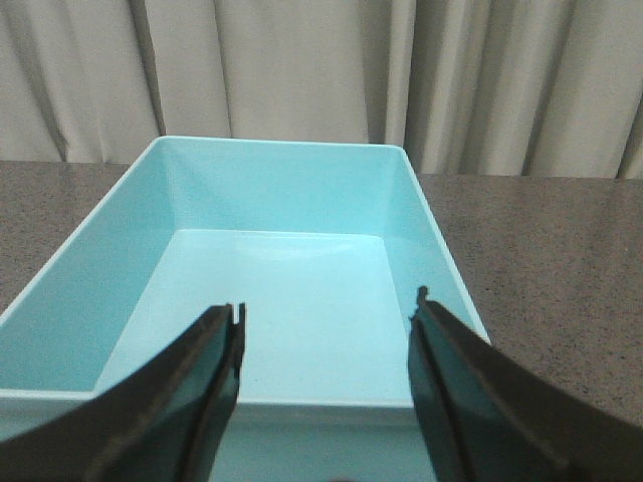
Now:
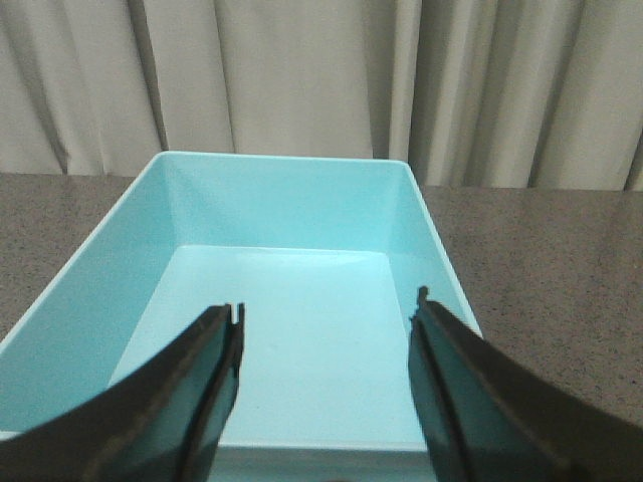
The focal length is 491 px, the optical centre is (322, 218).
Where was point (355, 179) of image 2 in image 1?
[351, 163]
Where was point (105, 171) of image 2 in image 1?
[104, 158]
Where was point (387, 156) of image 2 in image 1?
[383, 142]
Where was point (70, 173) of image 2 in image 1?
[69, 160]
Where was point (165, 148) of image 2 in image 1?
[163, 134]
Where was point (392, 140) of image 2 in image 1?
[388, 127]
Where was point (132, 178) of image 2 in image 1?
[130, 163]
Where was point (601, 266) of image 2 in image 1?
[593, 249]
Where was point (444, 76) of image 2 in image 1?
[440, 65]
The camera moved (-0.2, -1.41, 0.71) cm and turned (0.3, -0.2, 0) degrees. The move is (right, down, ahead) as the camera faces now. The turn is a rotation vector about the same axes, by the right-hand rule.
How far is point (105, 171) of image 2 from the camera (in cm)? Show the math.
In image 1: (104, 158)
Lens distortion: small
Corrected for the turn = (104, 158) rotated by (-0.3, 0.2, 0) degrees = (106, 161)
Shift in y = 161 - 171 = -10 px
Pixels from centre = 161 - 218 = -57 px
Depth = (focal length * move down - pixels from centre * move ahead) / shift = (491 * (-1.41) - (-57) * 0.71) / (-10) = (-692.31 - (-40.47)) / (-10) = -651.84 / (-10) = 65.2 cm
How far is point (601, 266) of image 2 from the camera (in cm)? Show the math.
In image 1: (593, 249)
Lens distortion: small
Corrected for the turn = (593, 249) rotated by (-0.3, 0.2, 0) degrees = (595, 252)
Shift in y = 252 - 266 = -14 px
Pixels from centre = 252 - 218 = 34 px
Depth = (focal length * move down - pixels from centre * move ahead) / shift = (491 * (-1.41) - 34 * 0.71) / (-14) = (-692.31 - 24.14) / (-14) = -716.45 / (-14) = 51.2 cm
